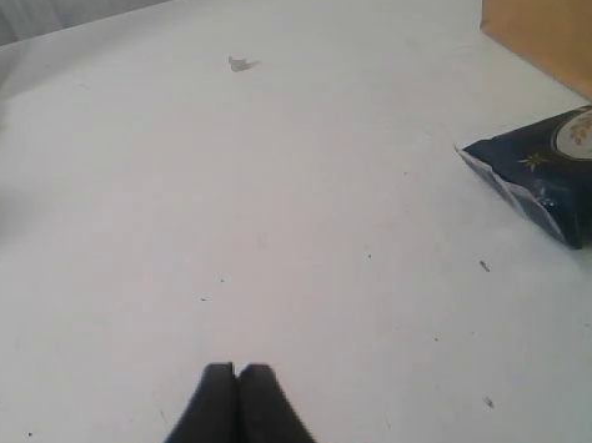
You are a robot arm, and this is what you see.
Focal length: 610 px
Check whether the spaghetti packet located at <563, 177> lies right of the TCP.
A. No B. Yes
B. Yes

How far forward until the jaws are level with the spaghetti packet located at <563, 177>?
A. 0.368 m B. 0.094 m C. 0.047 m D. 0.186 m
D. 0.186 m

